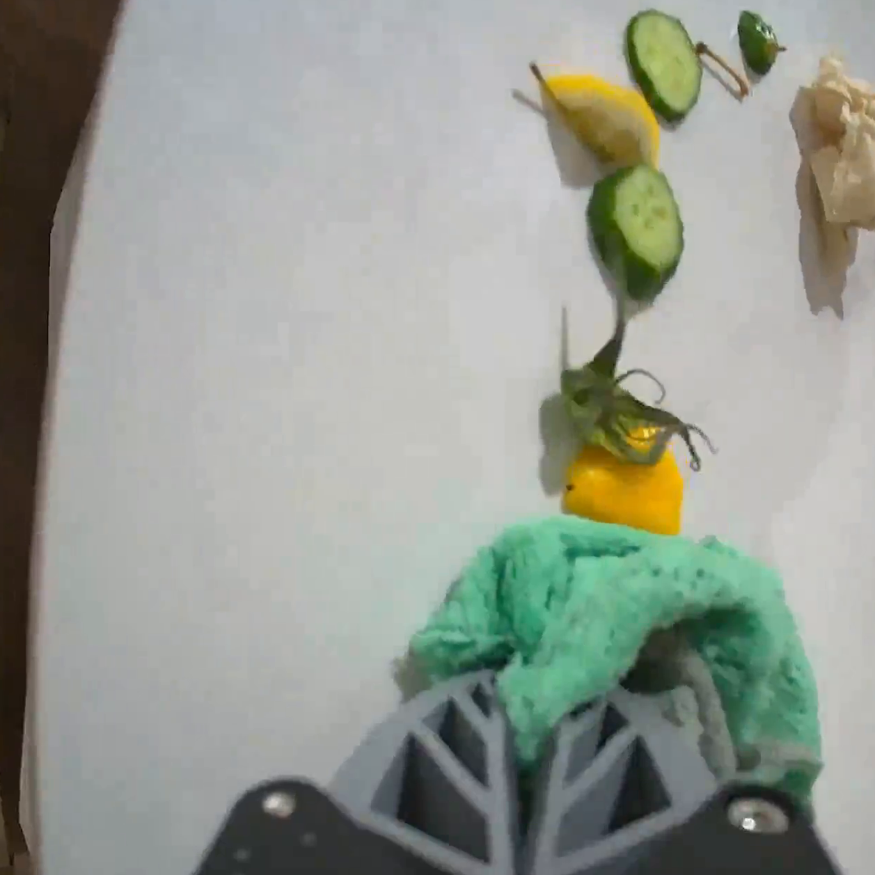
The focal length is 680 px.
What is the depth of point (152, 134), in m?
0.083
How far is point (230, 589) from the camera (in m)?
0.090
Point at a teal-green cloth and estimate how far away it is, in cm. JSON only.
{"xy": [596, 611], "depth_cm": 9.7}
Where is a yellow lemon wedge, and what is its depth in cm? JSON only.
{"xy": [603, 113], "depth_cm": 13.8}
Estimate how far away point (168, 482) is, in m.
0.085
